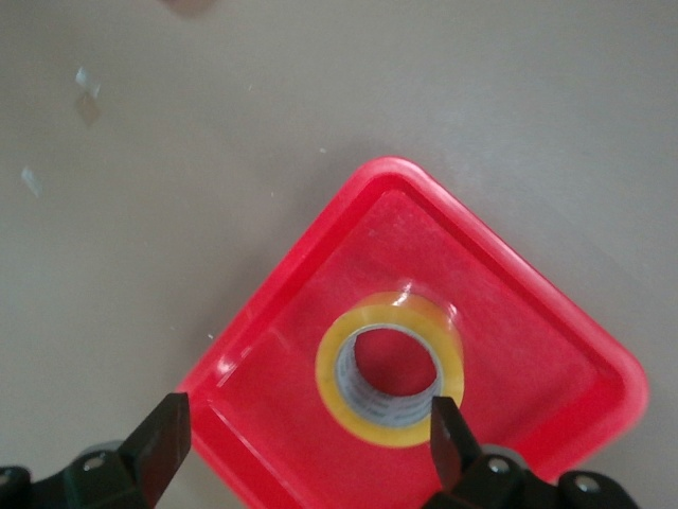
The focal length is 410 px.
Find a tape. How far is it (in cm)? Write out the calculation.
Location: (385, 419)
Edge pixels: (316, 370), (462, 370)
Span in the image = 462 - 316 = 146 px
Real span ≈ 11.0 cm
Distance = focal length * real span / span in the image = 410 * 11.0 / 146 = 30.9 cm
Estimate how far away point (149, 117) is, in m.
0.394
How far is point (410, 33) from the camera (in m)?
0.316
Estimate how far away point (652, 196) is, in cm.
28.5
